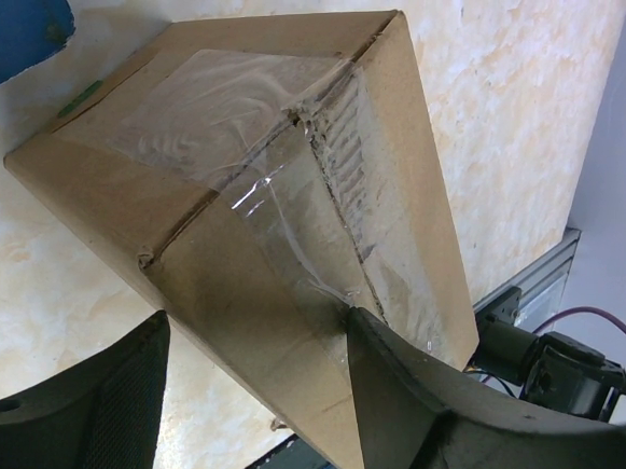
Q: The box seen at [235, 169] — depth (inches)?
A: about 4.0 inches
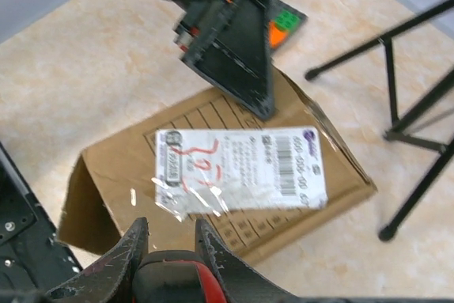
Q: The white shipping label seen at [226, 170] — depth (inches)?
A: about 10.5 inches
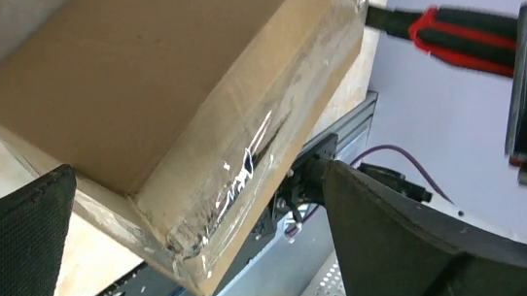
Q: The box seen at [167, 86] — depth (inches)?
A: about 6.1 inches
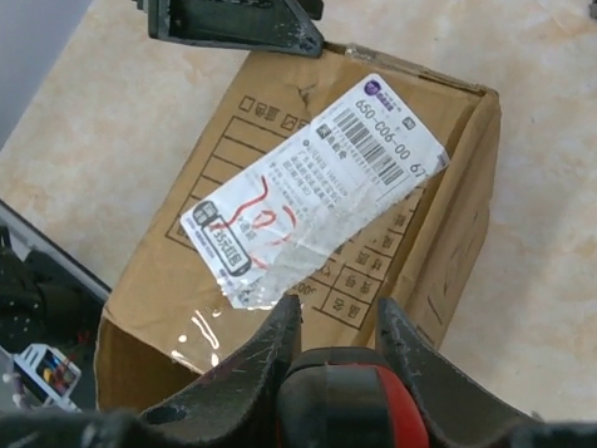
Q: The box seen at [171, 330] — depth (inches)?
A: about 10.6 inches
